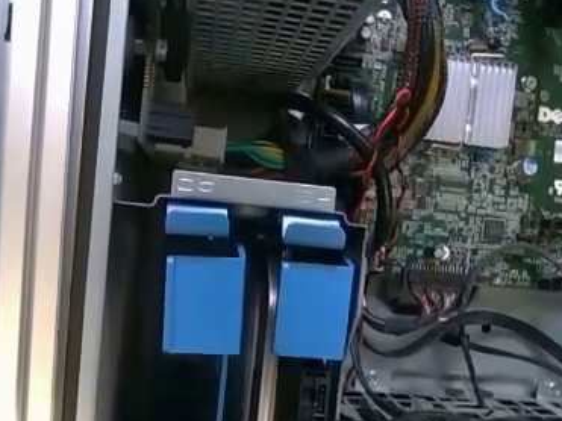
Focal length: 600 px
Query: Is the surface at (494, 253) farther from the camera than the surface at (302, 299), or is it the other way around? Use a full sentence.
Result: Depth comparison of the surface at (494, 253) and the surface at (302, 299): the farther is the surface at (494, 253).
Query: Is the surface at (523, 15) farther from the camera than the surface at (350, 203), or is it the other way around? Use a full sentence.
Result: Depth comparison of the surface at (523, 15) and the surface at (350, 203): the farther is the surface at (523, 15).
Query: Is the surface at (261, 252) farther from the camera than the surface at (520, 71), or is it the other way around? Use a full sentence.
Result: Depth comparison of the surface at (261, 252) and the surface at (520, 71): the farther is the surface at (520, 71).
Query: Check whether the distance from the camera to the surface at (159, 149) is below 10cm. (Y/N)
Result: N
